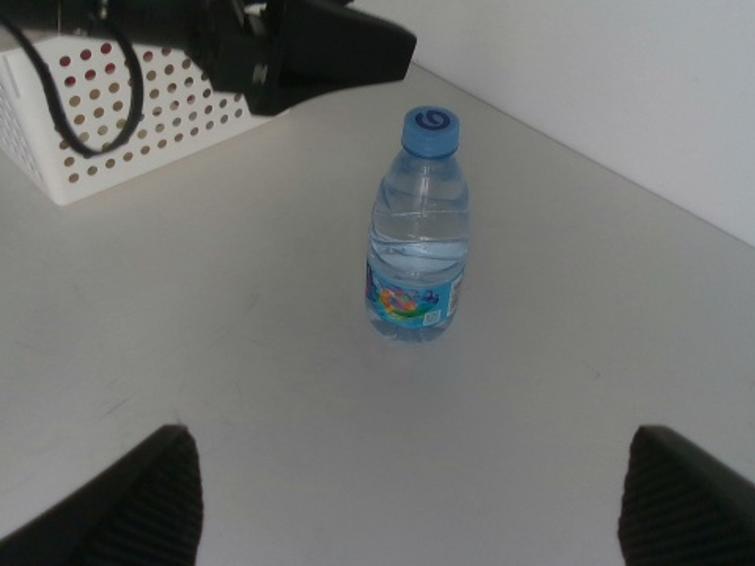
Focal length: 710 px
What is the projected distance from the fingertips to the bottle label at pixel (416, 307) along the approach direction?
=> Still 33.0 centimetres.
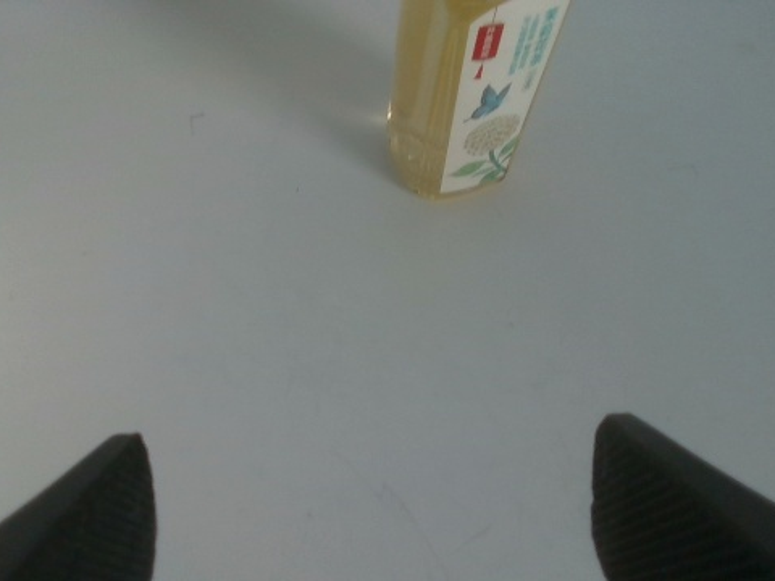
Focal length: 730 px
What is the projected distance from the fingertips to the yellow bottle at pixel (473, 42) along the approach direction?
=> Still 19.2 centimetres.
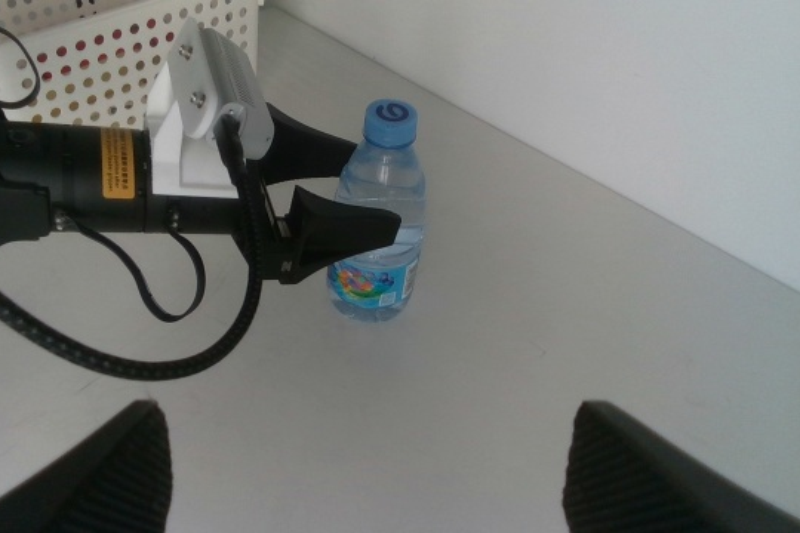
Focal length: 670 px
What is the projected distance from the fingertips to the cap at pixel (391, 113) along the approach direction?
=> Still 30.8 centimetres.
